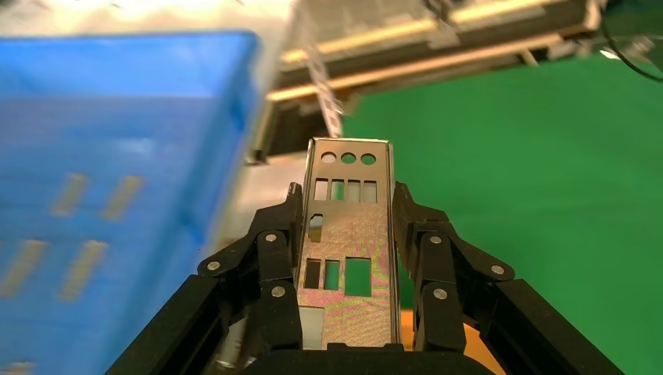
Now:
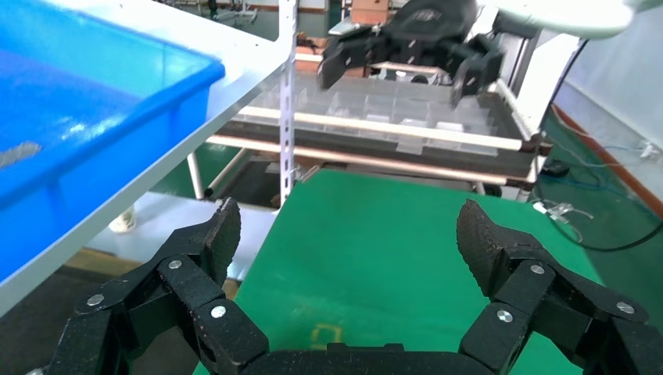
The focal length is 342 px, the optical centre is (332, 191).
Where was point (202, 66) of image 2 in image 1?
[234, 42]
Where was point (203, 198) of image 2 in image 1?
[256, 161]
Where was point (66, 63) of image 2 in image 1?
[108, 89]
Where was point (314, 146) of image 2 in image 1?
[343, 73]
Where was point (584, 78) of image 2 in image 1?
out of view
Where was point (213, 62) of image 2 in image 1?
[242, 34]
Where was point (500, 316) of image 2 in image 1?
on the gripper
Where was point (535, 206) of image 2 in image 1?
[604, 54]
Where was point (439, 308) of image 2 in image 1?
[528, 196]
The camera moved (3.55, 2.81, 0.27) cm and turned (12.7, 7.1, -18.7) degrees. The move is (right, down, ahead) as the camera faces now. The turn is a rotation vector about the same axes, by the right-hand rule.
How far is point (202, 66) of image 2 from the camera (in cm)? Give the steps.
Same point in image 1: (234, 42)
Lens distortion: small
Corrected for the turn = (234, 42) rotated by (-12.7, -7.1, 18.7) degrees = (236, 92)
Parallax in x = 236 - 202 = 34 px
Pixels from centre = 236 - 332 = -96 px
Depth = (focal length * move right - pixels from centre * move ahead) / parallax = (342 * 3.55 - (-96) * 0.27) / 34 = (1214.1 - (-25.92)) / 34 = 1240.02 / 34 = 36.5 cm
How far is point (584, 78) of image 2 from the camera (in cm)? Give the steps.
Same point in image 1: out of view, so can't triangulate
Depth by eye ~ 302.8 cm
